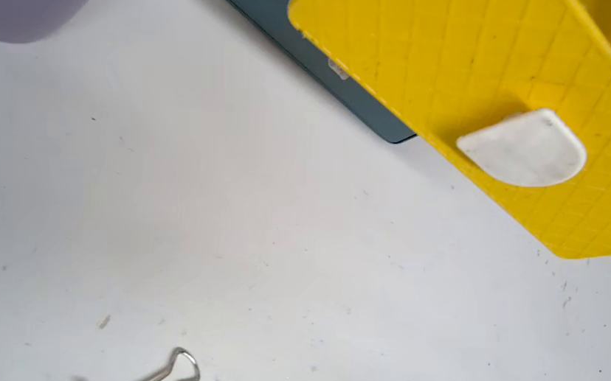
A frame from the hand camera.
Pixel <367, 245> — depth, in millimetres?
377 millimetres
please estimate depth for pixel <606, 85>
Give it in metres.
0.158 metres
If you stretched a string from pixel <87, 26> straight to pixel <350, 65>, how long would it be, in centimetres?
17.7 centimetres
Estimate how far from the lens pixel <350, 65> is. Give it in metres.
0.179 metres
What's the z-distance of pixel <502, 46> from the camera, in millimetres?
157 millimetres
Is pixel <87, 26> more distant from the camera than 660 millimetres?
No
